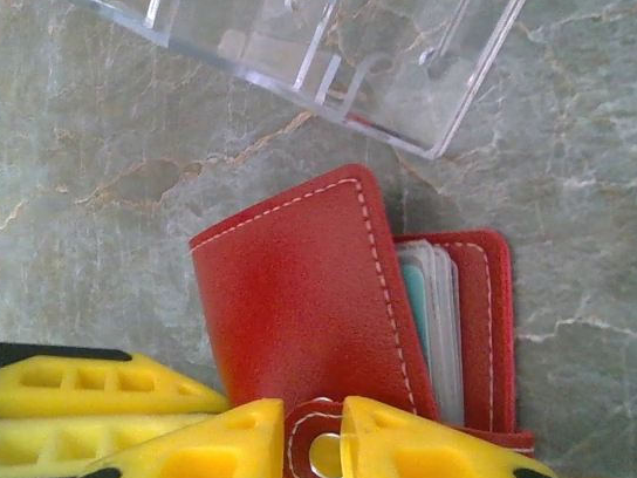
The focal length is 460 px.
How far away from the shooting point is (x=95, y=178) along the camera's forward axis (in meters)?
0.20

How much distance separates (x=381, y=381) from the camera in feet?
0.30

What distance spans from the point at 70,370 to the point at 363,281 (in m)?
0.09

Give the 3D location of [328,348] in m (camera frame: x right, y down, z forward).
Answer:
(0.002, 0.024, 0.100)

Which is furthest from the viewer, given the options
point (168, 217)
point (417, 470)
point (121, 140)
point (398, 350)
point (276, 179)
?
point (121, 140)

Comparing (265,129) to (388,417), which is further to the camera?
(265,129)

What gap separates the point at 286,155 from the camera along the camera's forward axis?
5.19 inches

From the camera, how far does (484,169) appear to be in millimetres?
97

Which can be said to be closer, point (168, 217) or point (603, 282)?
point (603, 282)

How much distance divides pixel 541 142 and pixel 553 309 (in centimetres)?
3.3

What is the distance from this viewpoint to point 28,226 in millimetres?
254

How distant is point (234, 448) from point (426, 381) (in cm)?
4.0

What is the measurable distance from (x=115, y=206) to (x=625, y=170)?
0.18m

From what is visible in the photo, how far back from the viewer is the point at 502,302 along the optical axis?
3.58 inches

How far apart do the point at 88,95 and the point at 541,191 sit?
0.20m

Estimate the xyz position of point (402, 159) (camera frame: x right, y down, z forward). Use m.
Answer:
(0.020, -0.019, 0.109)

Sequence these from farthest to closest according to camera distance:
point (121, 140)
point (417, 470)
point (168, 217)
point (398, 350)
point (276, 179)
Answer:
point (121, 140)
point (168, 217)
point (276, 179)
point (398, 350)
point (417, 470)

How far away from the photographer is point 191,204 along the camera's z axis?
16.0 centimetres

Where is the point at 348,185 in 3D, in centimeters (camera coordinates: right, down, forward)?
(0.6, -1.1, 9.8)

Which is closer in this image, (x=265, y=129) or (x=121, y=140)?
(x=265, y=129)

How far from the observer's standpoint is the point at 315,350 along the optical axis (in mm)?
102

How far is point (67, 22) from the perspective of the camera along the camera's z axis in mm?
225

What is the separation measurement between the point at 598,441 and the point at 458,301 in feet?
0.12
